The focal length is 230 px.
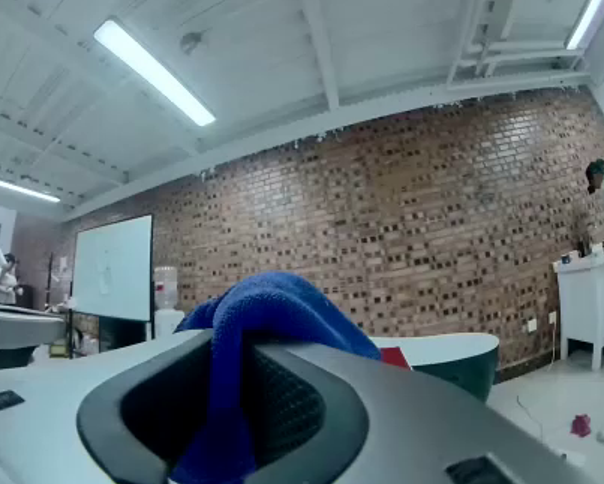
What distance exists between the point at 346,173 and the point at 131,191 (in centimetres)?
344.5

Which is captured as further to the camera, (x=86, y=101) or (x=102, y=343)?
(x=102, y=343)

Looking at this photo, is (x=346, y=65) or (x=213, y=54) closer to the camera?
(x=213, y=54)

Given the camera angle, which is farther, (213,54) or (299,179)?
(299,179)

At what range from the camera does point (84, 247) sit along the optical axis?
6.257 ft

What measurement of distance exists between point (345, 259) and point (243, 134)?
2.174 m

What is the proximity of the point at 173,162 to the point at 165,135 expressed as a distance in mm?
504

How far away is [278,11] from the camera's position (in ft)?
4.714

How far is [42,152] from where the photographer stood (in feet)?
5.760

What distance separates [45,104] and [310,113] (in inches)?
136.40

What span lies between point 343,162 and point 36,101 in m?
3.800

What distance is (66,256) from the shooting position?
3268 mm

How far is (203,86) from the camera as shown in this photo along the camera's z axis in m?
2.007

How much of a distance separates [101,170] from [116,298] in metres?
2.672

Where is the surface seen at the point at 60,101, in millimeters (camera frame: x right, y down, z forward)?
(-2715, -1679, 1362)

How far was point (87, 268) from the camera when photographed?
184.6 cm

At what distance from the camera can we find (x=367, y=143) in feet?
7.988

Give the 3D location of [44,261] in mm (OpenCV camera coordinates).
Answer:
(-6542, 752, 3488)

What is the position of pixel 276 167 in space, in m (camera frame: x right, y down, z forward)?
(-0.273, -0.880, 2.600)

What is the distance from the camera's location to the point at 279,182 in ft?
8.397

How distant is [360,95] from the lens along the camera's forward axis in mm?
2654
